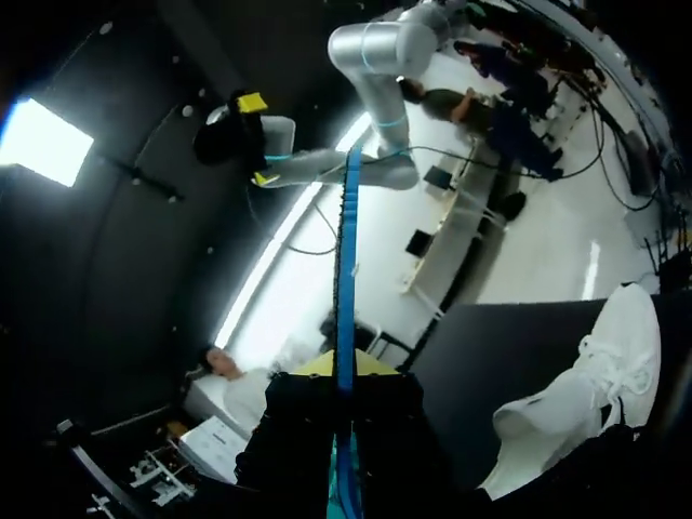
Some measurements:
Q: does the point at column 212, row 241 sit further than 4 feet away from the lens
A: Yes
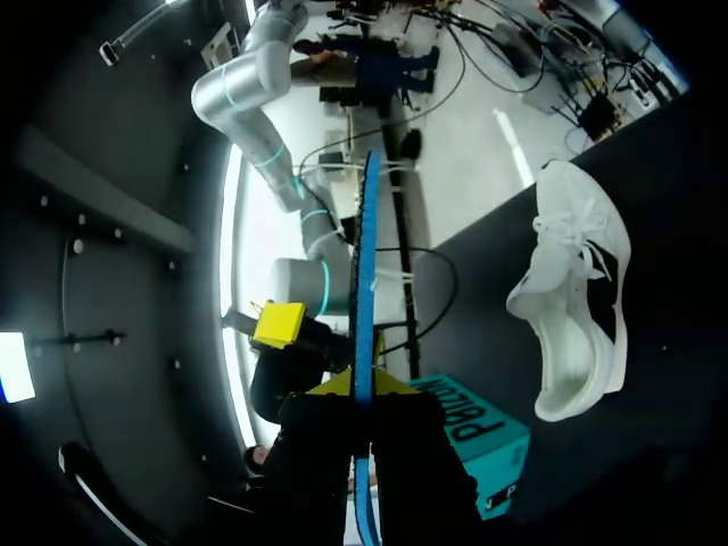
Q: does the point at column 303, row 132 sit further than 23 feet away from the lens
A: No
